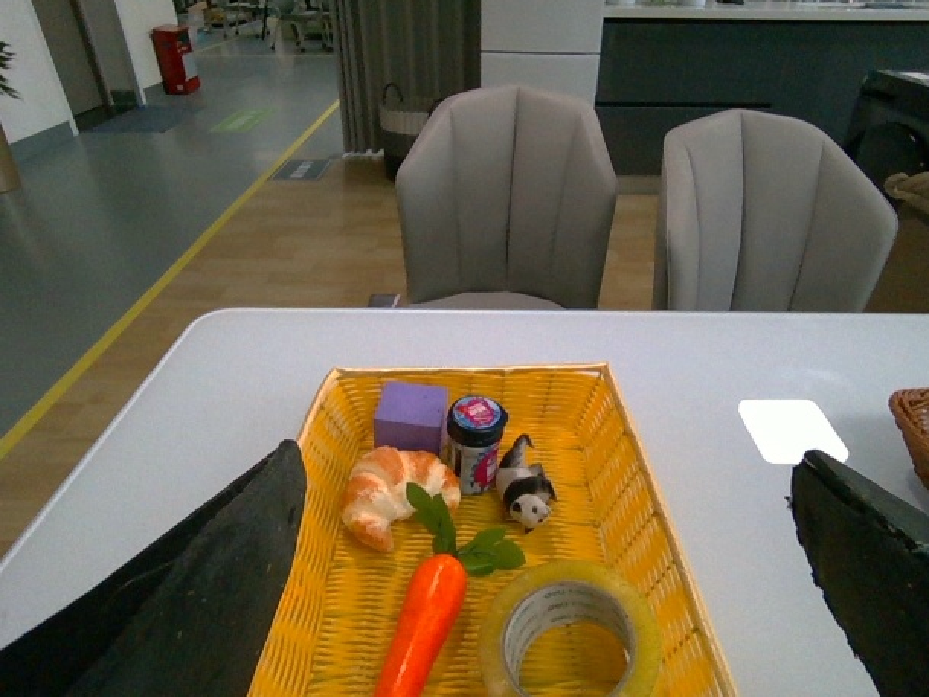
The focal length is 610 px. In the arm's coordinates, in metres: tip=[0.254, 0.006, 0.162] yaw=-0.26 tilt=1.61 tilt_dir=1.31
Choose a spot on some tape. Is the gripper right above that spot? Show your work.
Tape: at (571, 633)
Where the gripper would land: below the picture
Offset right in the picture ≈ 0.060 m
Offset up in the picture ≈ 0.201 m
Picture right, in the arm's axes = (cos(yaw), sin(yaw)) = (cos(-0.26), sin(-0.26)) = (0.966, -0.257)
Picture up, in the arm's axes = (-sin(yaw), cos(yaw)) = (0.257, 0.966)
Move = offset right × picture right + offset up × picture up = 0.060 × (0.966, -0.257) + 0.201 × (0.257, 0.966) = (0.110, 0.179) m
Target = tip + move = (0.254, 0.006) + (0.110, 0.179) = (0.364, 0.185) m
Distance to move = √(0.110² + 0.179²) = 0.210 m
Lined up (within 0.02 m)? 0.210 ≥ 0.02, so no
